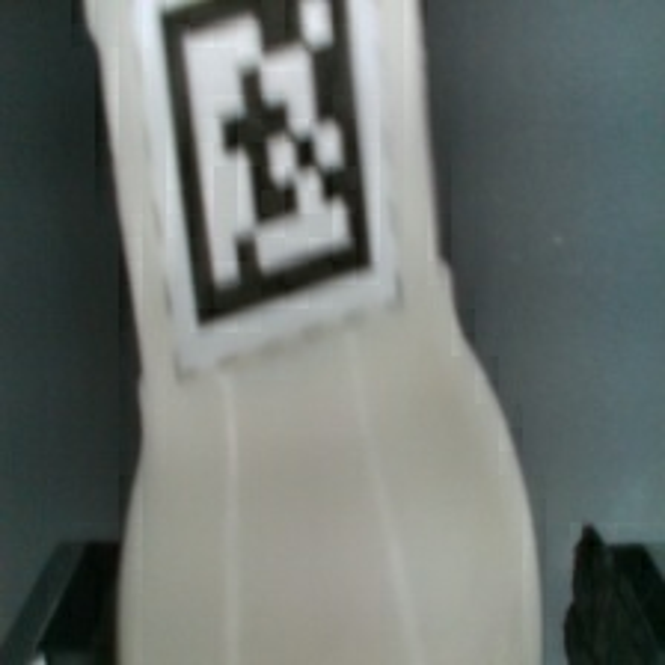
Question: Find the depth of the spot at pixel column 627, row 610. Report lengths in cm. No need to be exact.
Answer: approximately 7cm

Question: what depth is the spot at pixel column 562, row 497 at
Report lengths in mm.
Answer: approximately 109mm

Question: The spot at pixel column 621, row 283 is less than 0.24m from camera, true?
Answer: yes

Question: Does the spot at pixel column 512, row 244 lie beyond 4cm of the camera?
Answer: yes

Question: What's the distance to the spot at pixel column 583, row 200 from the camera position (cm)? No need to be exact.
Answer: approximately 10cm

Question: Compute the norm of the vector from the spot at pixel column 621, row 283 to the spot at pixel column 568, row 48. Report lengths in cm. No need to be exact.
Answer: approximately 3cm

